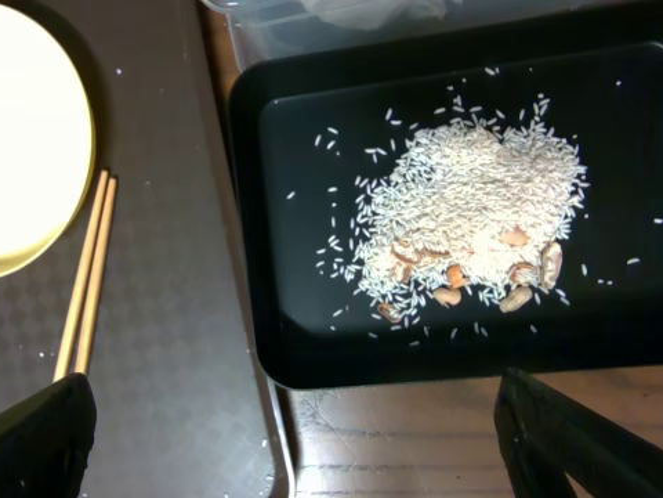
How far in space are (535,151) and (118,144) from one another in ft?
0.870

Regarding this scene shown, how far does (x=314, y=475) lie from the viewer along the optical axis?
0.974 feet

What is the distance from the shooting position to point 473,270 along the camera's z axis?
0.284 meters

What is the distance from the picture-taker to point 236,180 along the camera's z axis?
0.861 ft

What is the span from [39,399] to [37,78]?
294 millimetres

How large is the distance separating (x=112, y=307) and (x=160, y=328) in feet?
0.122

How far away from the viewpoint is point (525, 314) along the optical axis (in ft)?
0.937

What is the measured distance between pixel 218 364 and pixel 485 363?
0.166 meters

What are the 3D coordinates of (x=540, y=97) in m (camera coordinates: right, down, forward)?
(0.124, -0.091, 0.280)

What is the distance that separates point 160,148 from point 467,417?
0.263 metres

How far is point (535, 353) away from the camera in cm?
27.6

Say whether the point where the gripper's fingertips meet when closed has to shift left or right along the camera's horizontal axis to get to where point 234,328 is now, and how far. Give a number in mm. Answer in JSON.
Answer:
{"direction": "left", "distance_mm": 55}

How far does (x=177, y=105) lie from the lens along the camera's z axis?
28.6 centimetres

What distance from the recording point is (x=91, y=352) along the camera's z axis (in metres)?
0.295

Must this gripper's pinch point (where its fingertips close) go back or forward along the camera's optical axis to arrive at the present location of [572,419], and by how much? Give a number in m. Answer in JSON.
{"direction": "back", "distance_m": 0.019}

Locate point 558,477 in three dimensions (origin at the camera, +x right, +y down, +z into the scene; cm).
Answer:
(4.0, 4.1, 8.4)

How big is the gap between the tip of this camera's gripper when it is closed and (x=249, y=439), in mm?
225

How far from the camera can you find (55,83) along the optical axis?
0.283 metres

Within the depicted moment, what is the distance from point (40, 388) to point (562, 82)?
1.301ft

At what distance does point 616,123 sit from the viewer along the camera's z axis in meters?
0.280

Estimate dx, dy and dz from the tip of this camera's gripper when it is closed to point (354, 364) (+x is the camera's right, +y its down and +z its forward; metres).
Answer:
(0.023, 0.037, 0.187)

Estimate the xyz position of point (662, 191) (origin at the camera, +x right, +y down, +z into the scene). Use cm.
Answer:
(19.2, -3.4, 28.1)
